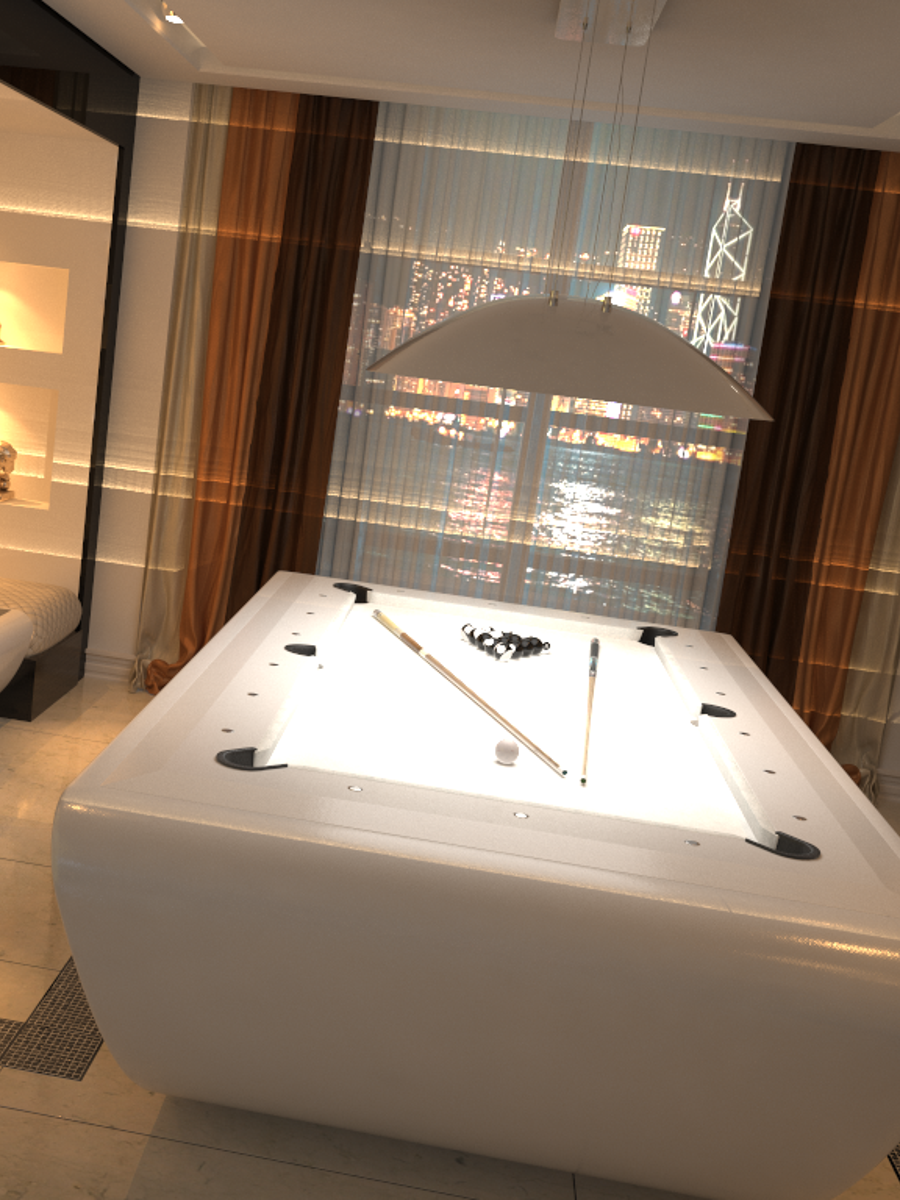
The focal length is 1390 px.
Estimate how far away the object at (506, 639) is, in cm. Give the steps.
Endpoints: (462, 632), (550, 648)
Actual size ≈ 27.8 cm
Apparent size = sqrt((550 - 462)^2 + (648 - 632)^2) = 89 px
Depth = focal length * actual size / apparent size = 1390 * 27.8 / 89 = 434.2 cm
